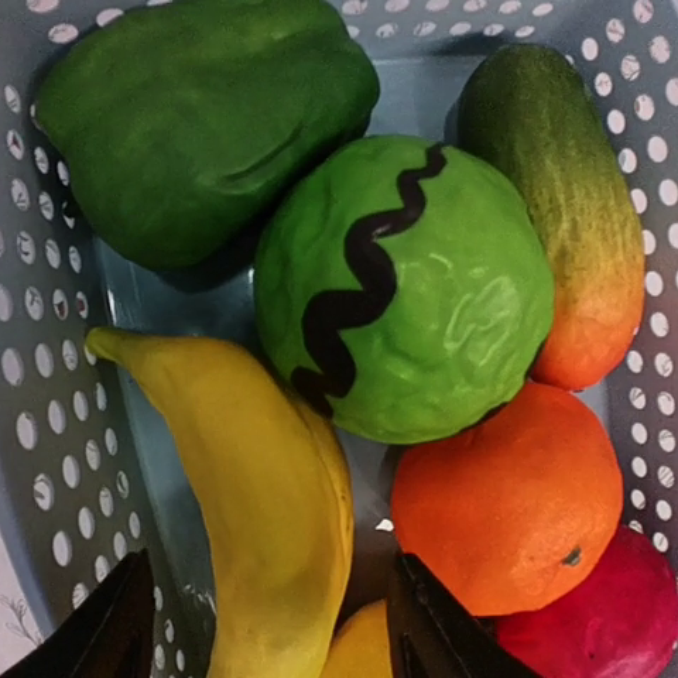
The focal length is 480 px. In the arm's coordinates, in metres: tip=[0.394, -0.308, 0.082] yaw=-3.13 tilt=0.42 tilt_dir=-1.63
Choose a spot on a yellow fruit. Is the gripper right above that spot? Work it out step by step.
Yellow fruit: at (360, 650)
Spot straight below the gripper: (270, 566)
Offset right in the picture ≈ 0.030 m
Offset up in the picture ≈ -0.055 m
Picture right, in the arm's axes = (cos(yaw), sin(yaw)) = (cos(-3.13), sin(-3.13)) = (-1.000, -0.012)
Picture up, in the arm's axes = (-sin(yaw), cos(yaw)) = (0.012, -1.000)
Move = offset right · picture right + offset up · picture up = 0.030 · (-1.000, -0.012) + (-0.055) · (0.012, -1.000) = (-0.031, 0.055) m
Target = tip + move = (0.394, -0.308) + (-0.031, 0.055) = (0.363, -0.253) m
Distance to move = √((-0.031)² + 0.055²) = 0.063 m
Lined up (within 0.02 m)? 0.063 ≥ 0.02, so no
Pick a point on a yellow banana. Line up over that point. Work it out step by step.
Yellow banana: at (263, 459)
Spot straight below the gripper: (270, 566)
Offset right in the picture ≈ -0.002 m
Offset up in the picture ≈ 0.024 m
Picture right, in the arm's axes = (cos(yaw), sin(yaw)) = (cos(-3.13), sin(-3.13)) = (-1.000, -0.012)
Picture up, in the arm's axes = (-sin(yaw), cos(yaw)) = (0.012, -1.000)
Move = offset right · picture right + offset up · picture up = -0.002 · (-1.000, -0.012) + 0.024 · (0.012, -1.000) = (0.002, -0.024) m
Target = tip + move = (0.394, -0.308) + (0.002, -0.024) = (0.396, -0.332) m
Distance to move = √(0.002² + (-0.024)²) = 0.024 m
Lined up before moving (within 0.02 m)? 0.024 ≥ 0.02, so no
